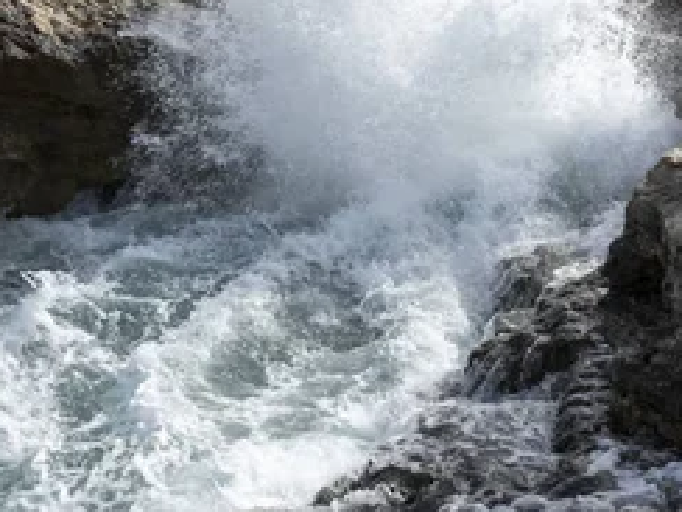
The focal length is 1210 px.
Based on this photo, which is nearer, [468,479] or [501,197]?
[468,479]

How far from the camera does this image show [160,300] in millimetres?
9542

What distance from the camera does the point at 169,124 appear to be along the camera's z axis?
37.7ft

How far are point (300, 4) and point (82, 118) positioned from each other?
2.38 metres

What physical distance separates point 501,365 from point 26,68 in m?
5.50

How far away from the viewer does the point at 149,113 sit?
11450 millimetres

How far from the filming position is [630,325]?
24.9ft

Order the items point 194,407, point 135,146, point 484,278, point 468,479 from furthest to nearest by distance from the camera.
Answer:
point 135,146, point 484,278, point 194,407, point 468,479

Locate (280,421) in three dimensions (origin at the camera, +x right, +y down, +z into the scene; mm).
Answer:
(-388, 1063, 7829)

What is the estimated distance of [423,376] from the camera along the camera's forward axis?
27.1 ft

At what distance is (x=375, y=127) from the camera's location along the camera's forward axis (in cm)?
1122

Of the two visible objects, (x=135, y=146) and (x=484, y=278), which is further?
(x=135, y=146)

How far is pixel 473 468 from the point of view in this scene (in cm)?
673

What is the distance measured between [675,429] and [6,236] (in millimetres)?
6354

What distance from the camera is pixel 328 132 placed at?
11.3 metres

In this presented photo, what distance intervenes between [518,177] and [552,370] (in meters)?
3.48

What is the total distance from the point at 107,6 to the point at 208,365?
447cm

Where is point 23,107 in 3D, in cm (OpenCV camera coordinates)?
(-288, -134, 1098)

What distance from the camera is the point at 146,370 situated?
27.1 feet

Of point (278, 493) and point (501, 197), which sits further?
point (501, 197)

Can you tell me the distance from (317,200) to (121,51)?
2303mm

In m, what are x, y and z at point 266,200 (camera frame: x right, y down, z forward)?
(-0.69, -0.52, 11.32)

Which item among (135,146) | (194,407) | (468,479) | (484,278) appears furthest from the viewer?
(135,146)
